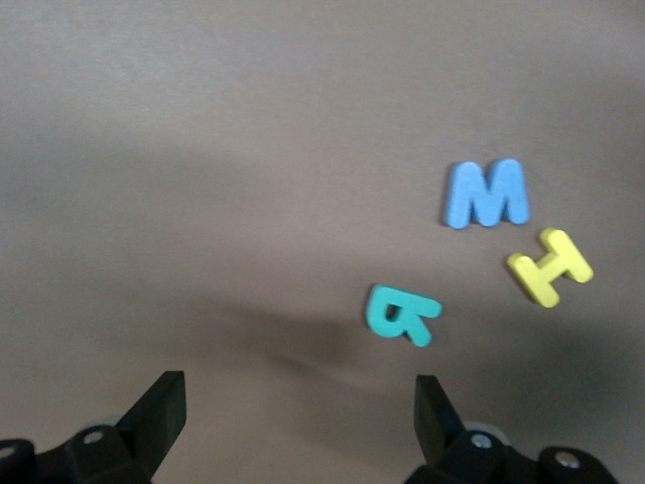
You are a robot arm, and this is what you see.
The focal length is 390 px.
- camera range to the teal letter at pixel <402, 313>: 20 cm
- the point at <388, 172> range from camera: 19 cm
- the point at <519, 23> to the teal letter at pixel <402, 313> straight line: 15 cm
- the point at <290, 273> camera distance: 20 cm
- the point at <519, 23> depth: 18 cm
